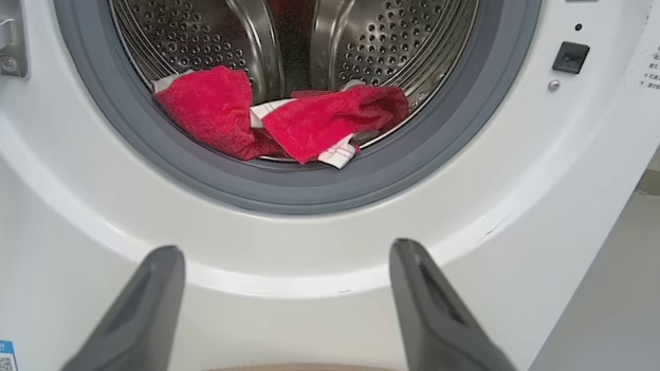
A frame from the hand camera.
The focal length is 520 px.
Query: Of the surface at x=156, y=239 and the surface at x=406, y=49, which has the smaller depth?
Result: the surface at x=156, y=239
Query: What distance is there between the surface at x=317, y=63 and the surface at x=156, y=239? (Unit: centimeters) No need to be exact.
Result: Close to 34 cm.
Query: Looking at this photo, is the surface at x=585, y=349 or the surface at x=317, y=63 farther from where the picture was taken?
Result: The more distant is the surface at x=585, y=349.
